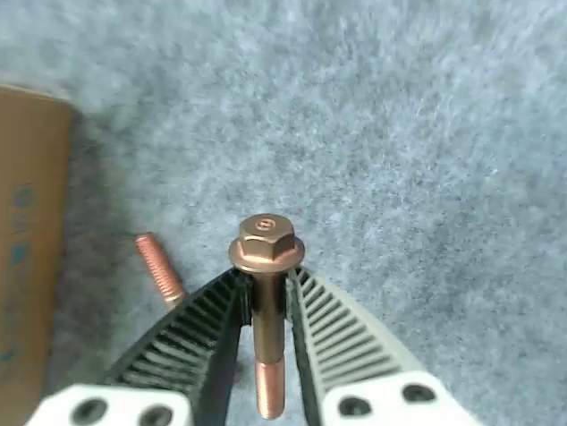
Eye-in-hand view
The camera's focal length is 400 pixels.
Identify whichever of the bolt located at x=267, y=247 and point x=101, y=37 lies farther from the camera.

The more distant is point x=101, y=37.

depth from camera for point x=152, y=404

It's roughly 7.0 centimeters from the lens.

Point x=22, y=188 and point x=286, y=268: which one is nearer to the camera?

Point x=286, y=268 is nearer.

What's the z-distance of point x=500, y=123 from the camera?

Somewhere near 14.4 centimeters.

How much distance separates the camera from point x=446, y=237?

Close to 15.6 centimeters.

